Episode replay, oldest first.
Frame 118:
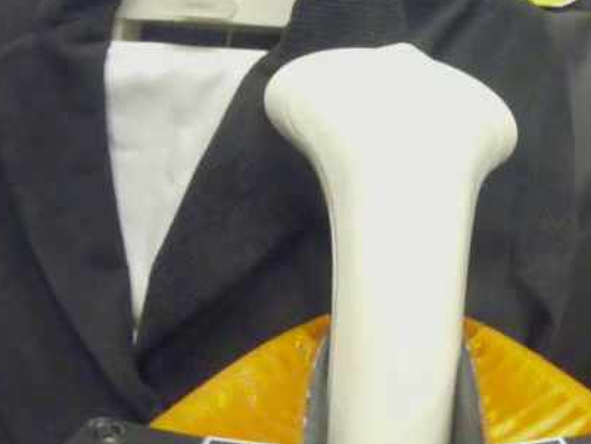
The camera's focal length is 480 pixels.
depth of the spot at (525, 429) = 8 centimetres
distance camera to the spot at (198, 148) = 23 centimetres
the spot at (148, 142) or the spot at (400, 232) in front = the spot at (400, 232)
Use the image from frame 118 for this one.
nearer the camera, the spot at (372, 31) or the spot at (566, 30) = the spot at (372, 31)
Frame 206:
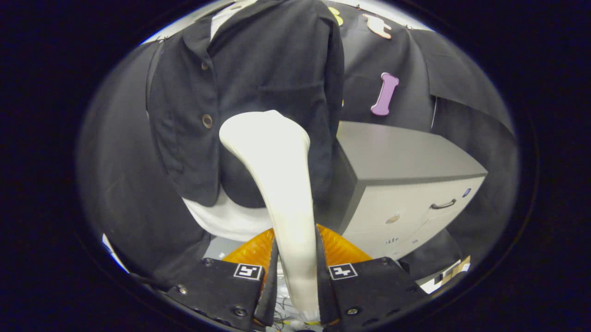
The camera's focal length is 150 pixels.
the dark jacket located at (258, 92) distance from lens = 19 centimetres
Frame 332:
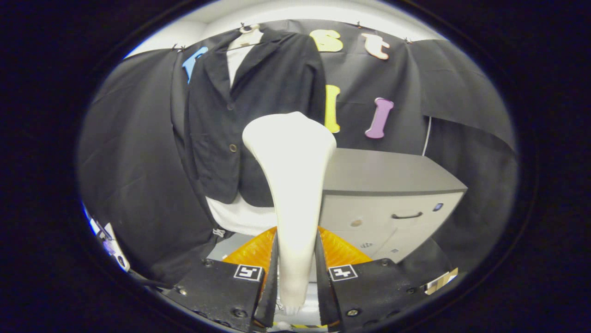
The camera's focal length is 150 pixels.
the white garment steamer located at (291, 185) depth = 13 centimetres
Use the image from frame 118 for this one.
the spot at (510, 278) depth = 22 centimetres
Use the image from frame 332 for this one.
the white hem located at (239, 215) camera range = 47 centimetres
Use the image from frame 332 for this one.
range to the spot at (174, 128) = 75 centimetres
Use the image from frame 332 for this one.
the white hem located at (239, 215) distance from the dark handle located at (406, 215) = 53 centimetres
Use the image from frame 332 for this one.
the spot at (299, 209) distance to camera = 12 centimetres
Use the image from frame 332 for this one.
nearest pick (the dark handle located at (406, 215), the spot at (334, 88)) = the dark handle located at (406, 215)
